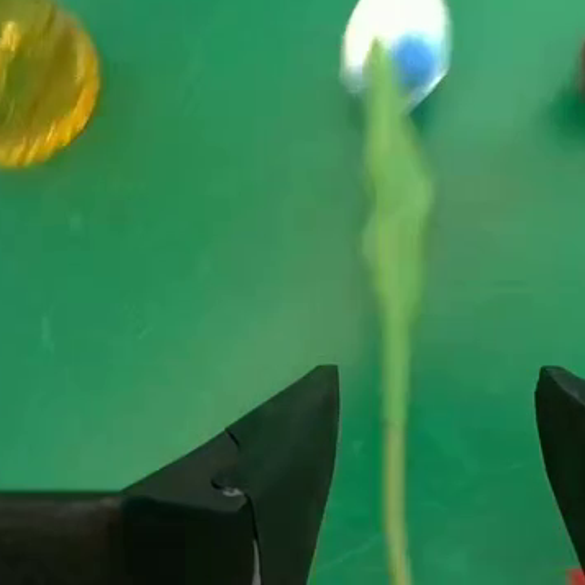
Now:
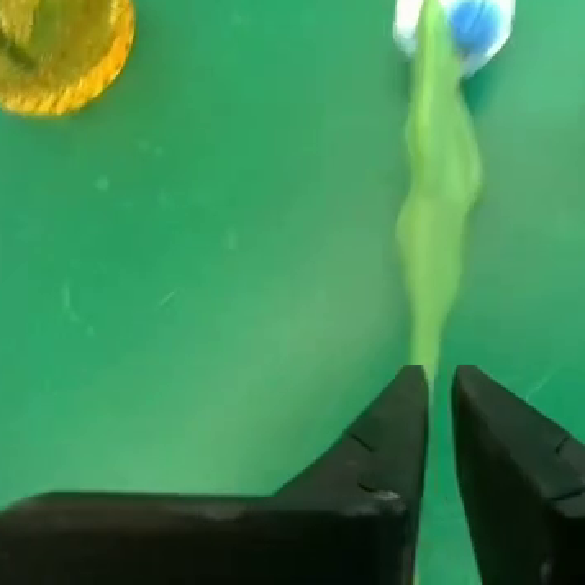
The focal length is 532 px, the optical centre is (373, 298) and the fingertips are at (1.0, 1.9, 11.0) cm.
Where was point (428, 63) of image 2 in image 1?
[380, 97]
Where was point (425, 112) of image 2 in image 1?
[382, 139]
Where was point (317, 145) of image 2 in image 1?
[279, 175]
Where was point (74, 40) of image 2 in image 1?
[45, 91]
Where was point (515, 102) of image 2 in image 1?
[455, 125]
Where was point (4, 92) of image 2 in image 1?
out of view
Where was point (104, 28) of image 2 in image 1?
[72, 79]
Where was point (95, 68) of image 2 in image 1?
[65, 116]
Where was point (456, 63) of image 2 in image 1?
[403, 95]
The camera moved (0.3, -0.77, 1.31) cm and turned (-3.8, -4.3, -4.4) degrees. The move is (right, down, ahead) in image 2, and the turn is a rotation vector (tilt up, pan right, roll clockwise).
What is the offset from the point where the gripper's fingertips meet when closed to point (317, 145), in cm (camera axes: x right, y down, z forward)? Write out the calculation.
Match in image 1: (279, 175)
Lens distortion: small, but the point shifts too little to triangulate reliably
Depth ≈ 16.6 cm
Right of the camera = (x - centre x) × depth / focal length = (317 - 373) × 16.6 / 532 = -1.7 cm
Down from the camera = (y - centre y) × depth / focal length = (145 - 298) × 16.6 / 532 = -4.8 cm
Offset = (right, down, depth) - fingertips = (-1.7, -4.8, 16.6) - (1.0, 1.9, 11.0) = (-2.7, -6.7, 5.6) cm
Would the fingertips close on that exact spot? no
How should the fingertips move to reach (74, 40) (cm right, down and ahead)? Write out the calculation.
Match in image 1: (45, 91)
Lens distortion: small
Corrected for the turn = (45, 91) rotated by (3.8, 4.3, 4.4) degrees = (107, 36)
Parallax in x = 107 - 74 = 33 px
Pixels from centre = 107 - 373 = -266 px
Depth = (focal length × move right - pixels from centre × move ahead) / parallax = (532 × 0.3 - (-266) × 1.31) / 33 = (159.6 - (-348.46)) / 33 = 508.06 / 33 = 15.4 cm
Right of the camera ≈ -8.8 cm
Down from the camera ≈ -7.6 cm
Offset = (right, down, depth) - fingertips = (-8.8, -7.6, 15.4) - (1.0, 1.9, 11.0) = (-9.8, -9.5, 4.4) cm
Would the fingertips close on that exact spot? no
